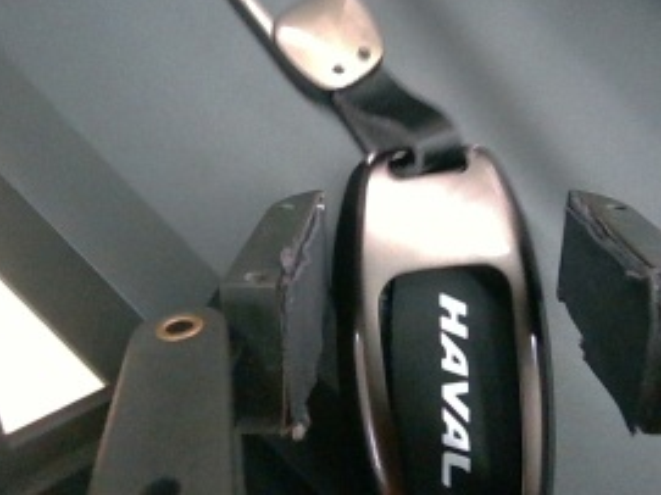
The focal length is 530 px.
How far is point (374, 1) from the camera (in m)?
0.12
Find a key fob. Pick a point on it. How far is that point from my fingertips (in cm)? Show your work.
Where the fingertips would meet: at (441, 232), depth: about 11.2 cm
Key fob: at (437, 286), depth: about 8.9 cm
Forward = object depth - fingertip depth = 8.9 - 11.2 = -2.3 cm
Right of the fingertips: about -0.2 cm
Down from the fingertips: about 0.8 cm
Straight-line distance = sqrt(forward^2 + right^2 + down^2) = sqrt((-2.3)^2 + (-0.2)^2 + 0.8^2) = 2.4 cm
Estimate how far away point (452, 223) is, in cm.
9.1
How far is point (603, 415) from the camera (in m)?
0.10
